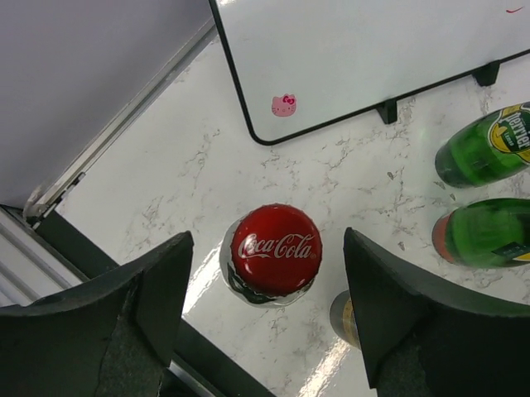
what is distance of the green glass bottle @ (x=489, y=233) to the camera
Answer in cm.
approximately 28.6 centimetres
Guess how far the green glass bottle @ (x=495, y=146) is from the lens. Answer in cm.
approximately 29.7 centimetres
